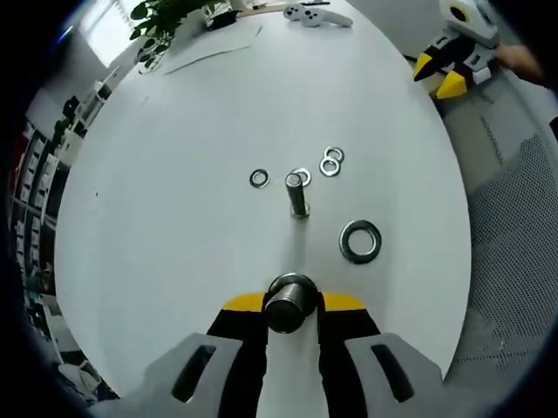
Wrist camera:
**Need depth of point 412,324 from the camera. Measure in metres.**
Approx. 0.11 metres

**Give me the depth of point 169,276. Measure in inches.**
Approx. 6 inches

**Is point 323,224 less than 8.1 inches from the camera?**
Yes

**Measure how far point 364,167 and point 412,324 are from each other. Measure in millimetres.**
Approx. 156 millimetres

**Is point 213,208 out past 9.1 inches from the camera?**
No

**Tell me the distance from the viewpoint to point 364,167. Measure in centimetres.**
Approx. 16 centimetres

